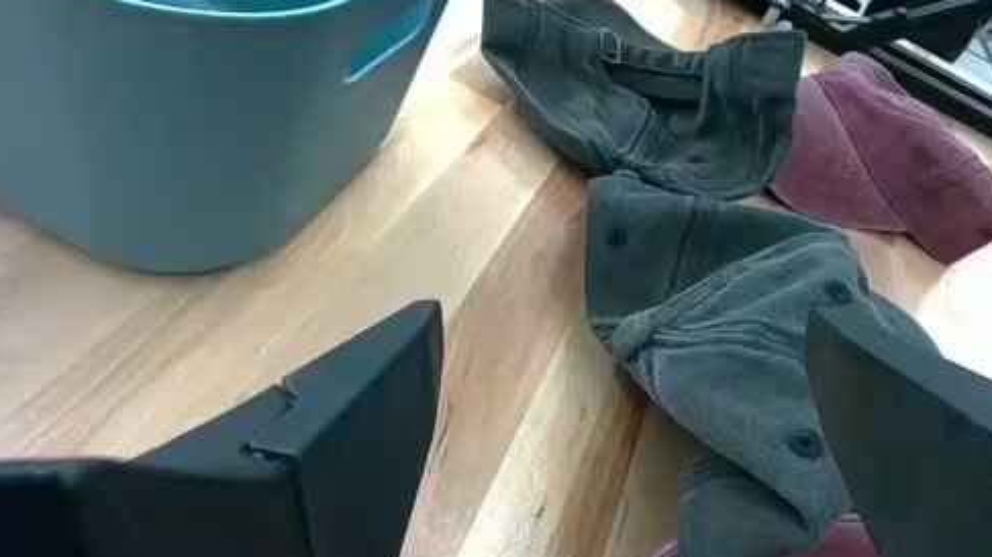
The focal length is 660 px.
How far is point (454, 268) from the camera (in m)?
0.287
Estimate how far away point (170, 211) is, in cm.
20.0
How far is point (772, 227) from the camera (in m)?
0.278
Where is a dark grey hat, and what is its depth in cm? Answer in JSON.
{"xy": [650, 109], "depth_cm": 43.5}
